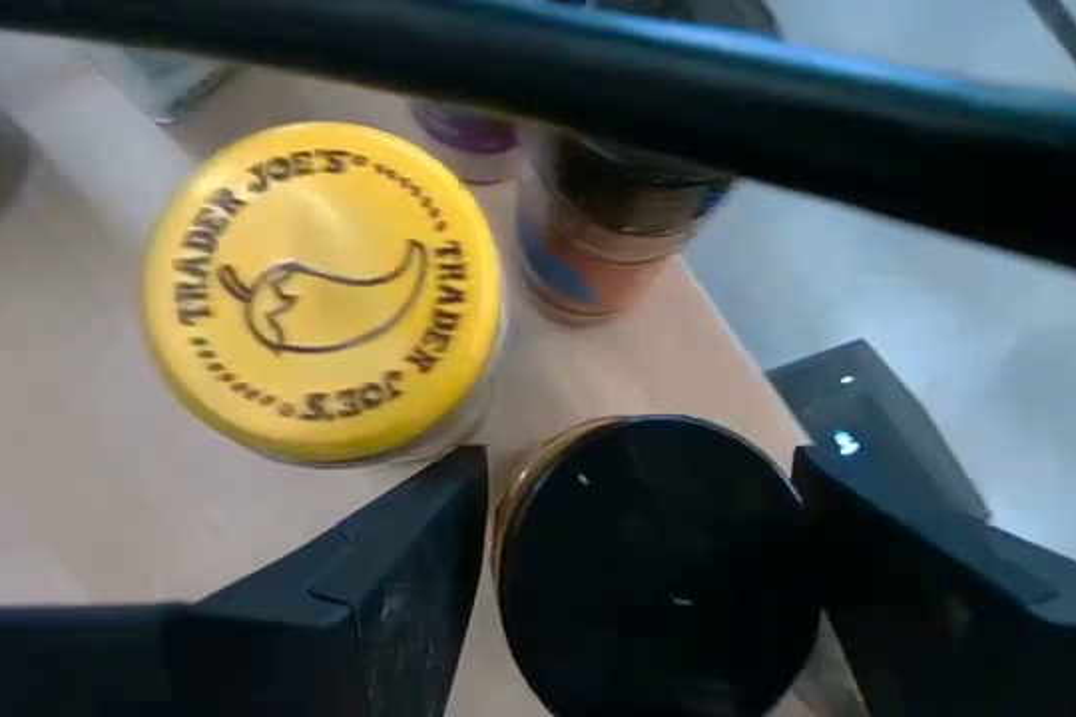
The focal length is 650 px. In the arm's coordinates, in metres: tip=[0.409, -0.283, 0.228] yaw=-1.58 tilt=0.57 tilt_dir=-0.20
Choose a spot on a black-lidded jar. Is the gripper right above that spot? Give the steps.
Black-lidded jar: pixel (654, 562)
Spot straight below the gripper: (642, 471)
Gap right in the picture ≈ -0.004 m
Gap up in the picture ≈ -0.013 m
Picture right, in the arm's axes = (cos(yaw), sin(yaw)) = (cos(-1.58), sin(-1.58)) = (-0.009, -1.000)
Picture up, in the arm's axes = (-sin(yaw), cos(yaw)) = (1.000, -0.009)
Move = gap right × picture right + gap up × picture up = -0.004 × (-0.009, -1.000) + (-0.013) × (1.000, -0.009) = (-0.013, 0.004) m
New position = tip + move = (0.409, -0.283) + (-0.013, 0.004) = (0.396, -0.279) m
Distance to move = √((-0.013)² + 0.004²) = 0.014 m
Lined up (within 0.02 m)? 0.014 < 0.02, so yes
